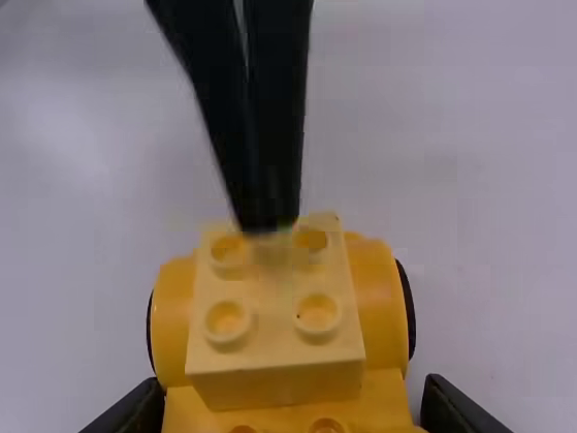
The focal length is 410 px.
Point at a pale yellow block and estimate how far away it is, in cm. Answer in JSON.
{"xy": [274, 362], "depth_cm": 7.1}
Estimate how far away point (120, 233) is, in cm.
14.9
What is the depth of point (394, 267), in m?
0.09
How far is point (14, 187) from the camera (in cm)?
17.2
